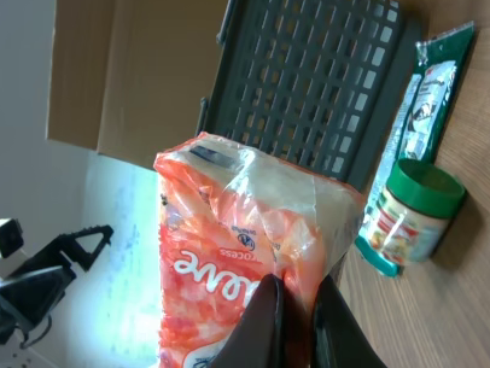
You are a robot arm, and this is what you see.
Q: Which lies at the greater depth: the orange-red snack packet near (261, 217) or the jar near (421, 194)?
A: Probably the jar.
